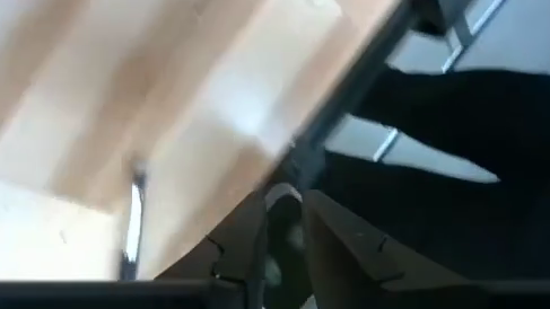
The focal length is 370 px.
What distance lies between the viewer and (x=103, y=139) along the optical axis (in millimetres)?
112

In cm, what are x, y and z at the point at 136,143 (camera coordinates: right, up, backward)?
(-4.7, 0.4, -12.0)

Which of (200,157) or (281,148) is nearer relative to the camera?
(200,157)

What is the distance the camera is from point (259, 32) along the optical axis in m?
0.126

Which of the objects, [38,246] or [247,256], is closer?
[247,256]

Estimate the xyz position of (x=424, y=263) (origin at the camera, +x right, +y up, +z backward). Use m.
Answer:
(0.026, -0.019, -0.066)

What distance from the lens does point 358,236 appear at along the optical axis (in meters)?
0.077

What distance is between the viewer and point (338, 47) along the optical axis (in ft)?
0.498

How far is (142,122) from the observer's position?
11.7cm

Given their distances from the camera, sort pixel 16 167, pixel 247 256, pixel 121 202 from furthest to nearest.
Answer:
pixel 121 202 > pixel 16 167 > pixel 247 256

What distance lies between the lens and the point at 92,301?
0.112 feet

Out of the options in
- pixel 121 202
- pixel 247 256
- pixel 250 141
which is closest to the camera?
pixel 247 256

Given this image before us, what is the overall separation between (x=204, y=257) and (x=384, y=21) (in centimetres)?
13.6

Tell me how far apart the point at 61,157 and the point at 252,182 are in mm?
78

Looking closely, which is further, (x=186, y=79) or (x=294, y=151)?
(x=294, y=151)

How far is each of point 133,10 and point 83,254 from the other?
0.288ft

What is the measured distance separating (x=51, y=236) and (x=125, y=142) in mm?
41

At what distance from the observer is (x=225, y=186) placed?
15.4cm

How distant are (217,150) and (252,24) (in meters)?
0.049

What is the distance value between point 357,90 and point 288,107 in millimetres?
39

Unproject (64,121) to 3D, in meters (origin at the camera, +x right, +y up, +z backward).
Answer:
(-0.061, 0.010, -0.103)

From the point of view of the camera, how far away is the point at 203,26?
0.113 m

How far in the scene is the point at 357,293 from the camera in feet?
0.220
